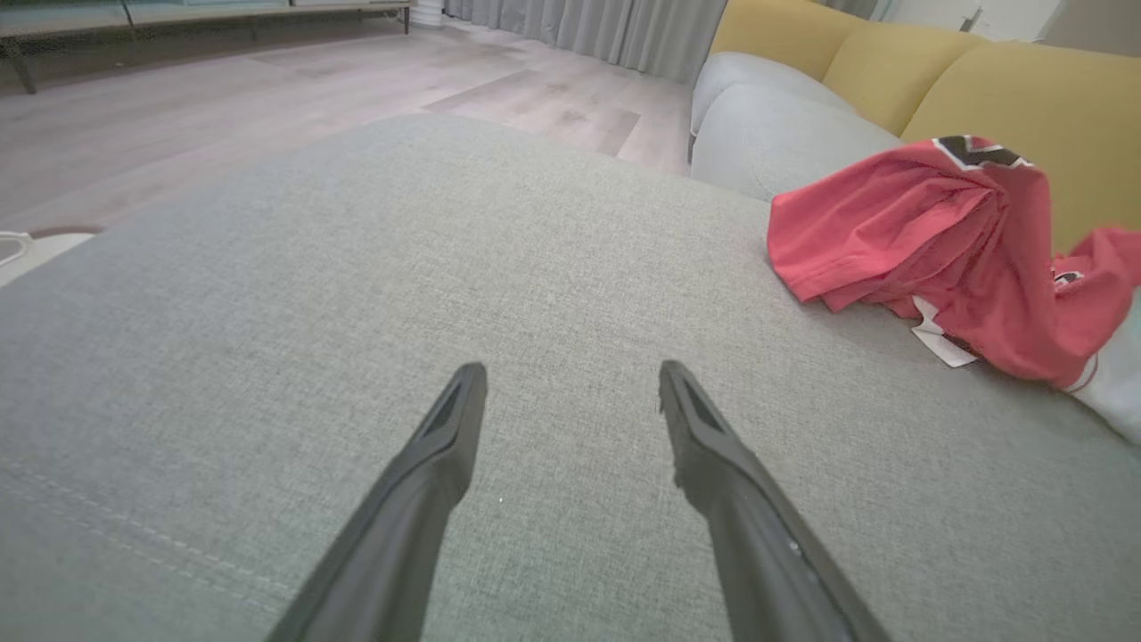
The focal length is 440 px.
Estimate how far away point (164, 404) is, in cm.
16.5
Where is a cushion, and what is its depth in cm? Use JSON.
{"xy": [778, 139], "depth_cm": 79.0}
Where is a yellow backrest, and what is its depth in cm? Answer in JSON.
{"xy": [1047, 99], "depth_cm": 83.4}
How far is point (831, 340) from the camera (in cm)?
25.3
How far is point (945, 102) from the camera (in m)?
1.186
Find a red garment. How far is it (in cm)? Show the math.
Location: (921, 224)
Opposite edges: (935, 305), (991, 144)
Span in the image = √((991 - 935)² + (305 - 144)²) = 170 px
Real span ≈ 9.8 cm
Depth = focal length × real span / span in the image = 440 × 9.8 / 170 = 25.4 cm
